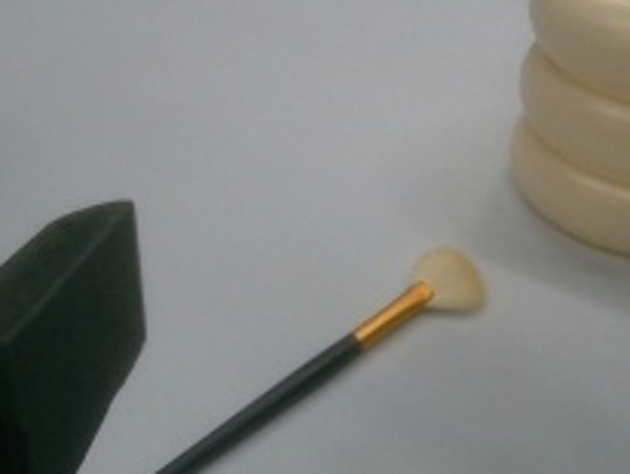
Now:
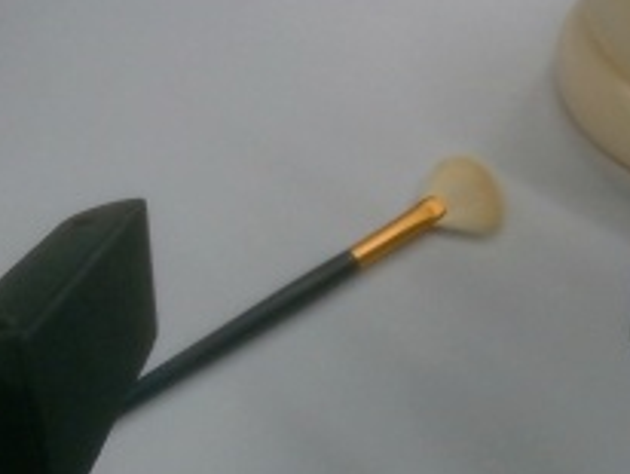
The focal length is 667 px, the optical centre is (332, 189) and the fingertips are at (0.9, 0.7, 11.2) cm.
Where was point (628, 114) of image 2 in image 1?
[579, 196]
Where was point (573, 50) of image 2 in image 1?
[524, 152]
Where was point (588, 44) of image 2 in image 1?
[536, 143]
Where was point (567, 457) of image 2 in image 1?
out of view
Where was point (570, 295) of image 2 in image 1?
[559, 355]
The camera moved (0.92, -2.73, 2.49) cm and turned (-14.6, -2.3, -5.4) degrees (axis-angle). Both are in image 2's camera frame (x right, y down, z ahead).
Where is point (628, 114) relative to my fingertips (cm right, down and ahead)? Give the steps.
Match in image 1: (579, 196)
Lens distortion: small
Without the rotation = (579, 196) rotated by (14.6, 2.3, 5.4) degrees = (623, 48)
Parallax in y = 48 − 114 = -66 px
Pixels from centre = 48 − 189 = -141 px
Depth = (focal length × move down − pixels from centre × move ahead) / parallax = (667 × (-2.73) − (-141) × 2.49) / (-66) = (-1820.91 − (-351.09)) / (-66) = -1469.82 / (-66) = 22.3 cm
Right of the camera = (x − centre x) × depth / focal length = (628 − 332) × 22.3 / 667 = 9.9 cm
Down from the camera = (y − centre y) × depth / focal length = (114 − 189) × 22.3 / 667 = -2.5 cm
Offset = (right, down, depth) − fingertips = (9.9, -2.5, 22.3) − (0.9, 0.7, 11.2) = (9.0, -3.2, 11.1) cm
Between the fingers? no
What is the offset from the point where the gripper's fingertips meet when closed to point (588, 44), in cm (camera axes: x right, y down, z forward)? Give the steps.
Match in image 1: (536, 143)
Lens distortion: small
Without the rotation = (536, 143) rotated by (14.6, 2.3, 5.4) degrees = (589, -14)
Parallax in y = -14 − 44 = -58 px
Pixels from centre = -14 − 189 = -203 px
Depth = (focal length × move down − pixels from centre × move ahead) / parallax = (667 × (-2.73) − (-203) × 2.49) / (-58) = (-1820.91 − (-505.47)) / (-58) = -1315.44 / (-58) = 22.7 cm
Right of the camera = (x − centre x) × depth / focal length = (588 − 332) × 22.7 / 667 = 8.7 cm
Down from the camera = (y − centre y) × depth / focal length = (44 − 189) × 22.7 / 667 = -4.9 cm
Offset = (right, down, depth) − fingertips = (8.7, -4.9, 22.7) − (0.9, 0.7, 11.2) = (7.8, -5.6, 11.5) cm
Between the fingers? no
